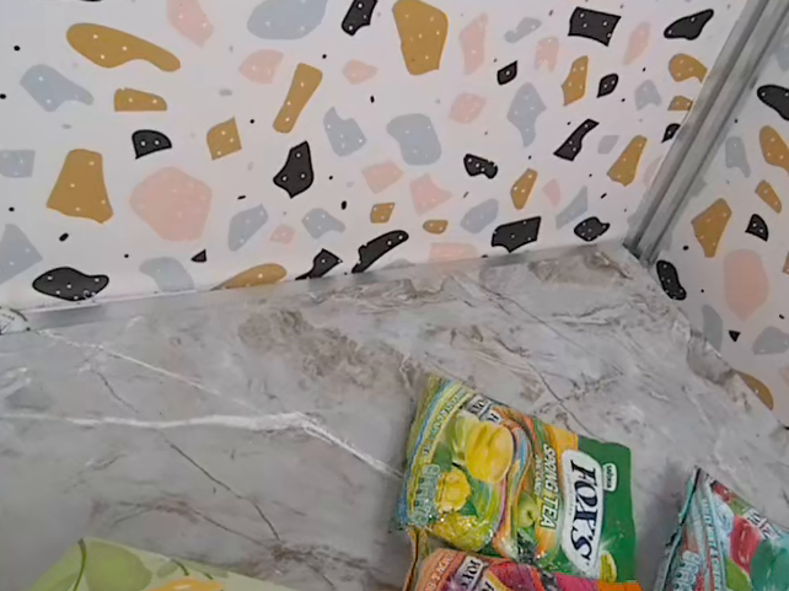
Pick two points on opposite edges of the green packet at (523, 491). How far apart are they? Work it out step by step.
True span ≈ 16.6 cm
Edge pixels: (407, 446), (634, 534)
Apparent span = √((634 - 407)² + (534 - 446)²) = 243 px
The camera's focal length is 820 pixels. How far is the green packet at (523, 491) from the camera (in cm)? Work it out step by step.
Distance from the camera = focal length × true span / apparent span = 820 × 16.6 / 243 = 56.0 cm
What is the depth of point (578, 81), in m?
0.681
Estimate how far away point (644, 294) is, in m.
0.783
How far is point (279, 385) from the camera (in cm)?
56.5
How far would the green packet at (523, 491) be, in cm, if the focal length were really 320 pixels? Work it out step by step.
Distance from the camera = focal length × true span / apparent span = 320 × 16.6 / 243 = 21.9 cm
